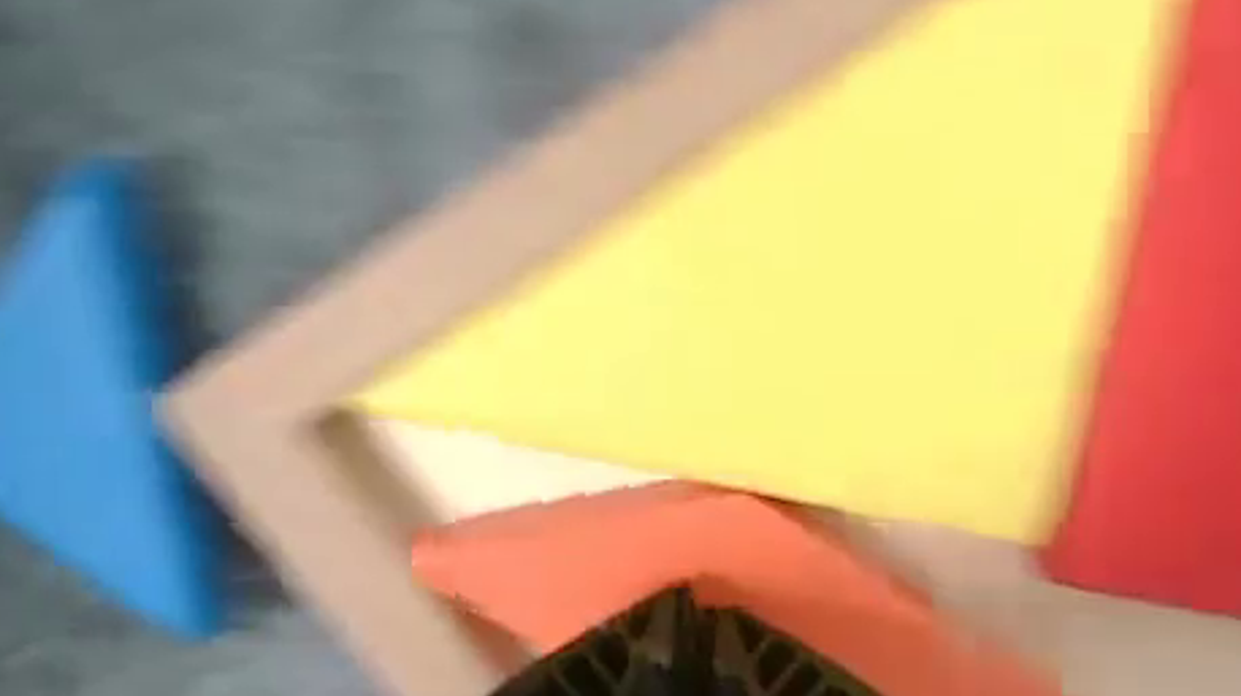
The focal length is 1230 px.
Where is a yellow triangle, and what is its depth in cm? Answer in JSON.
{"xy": [852, 312], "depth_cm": 11.8}
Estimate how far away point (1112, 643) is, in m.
0.14
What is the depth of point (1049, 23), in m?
0.11
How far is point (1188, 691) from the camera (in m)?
0.14
